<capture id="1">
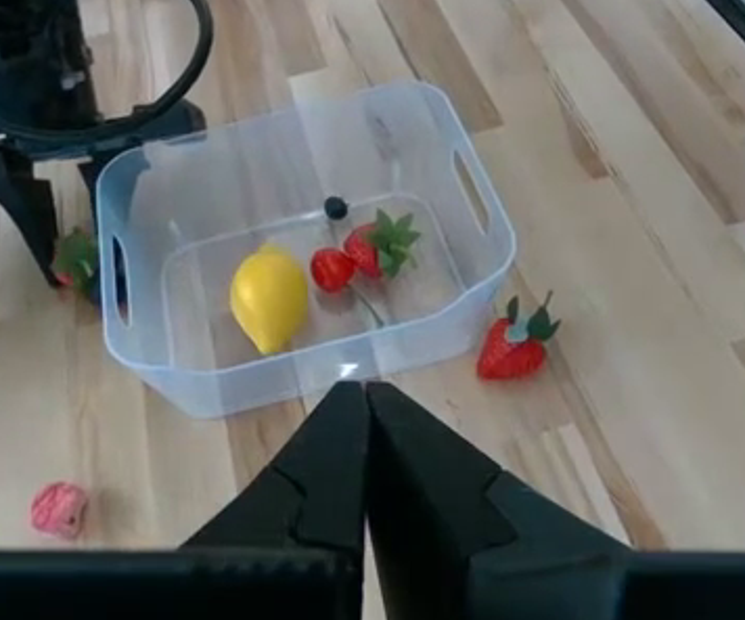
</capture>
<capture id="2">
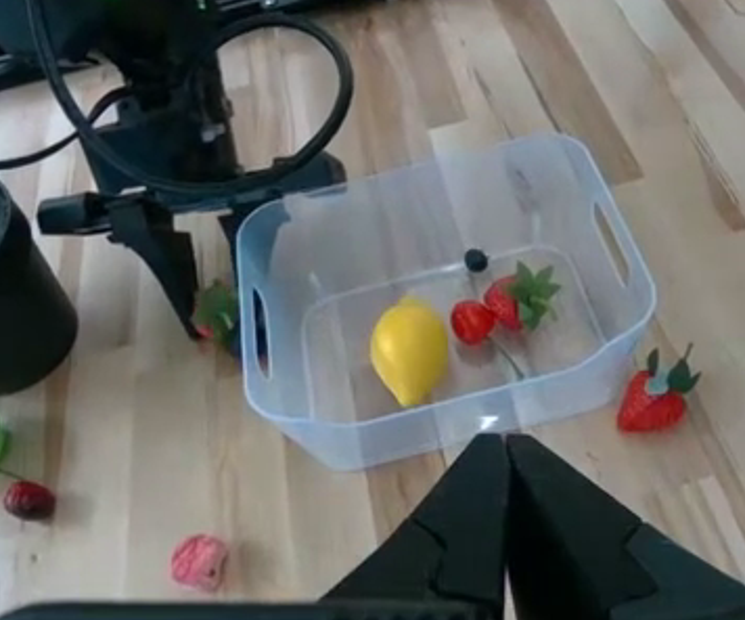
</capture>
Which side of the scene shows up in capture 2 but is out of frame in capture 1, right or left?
left
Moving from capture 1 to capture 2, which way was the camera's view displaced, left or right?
left
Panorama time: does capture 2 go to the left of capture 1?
yes
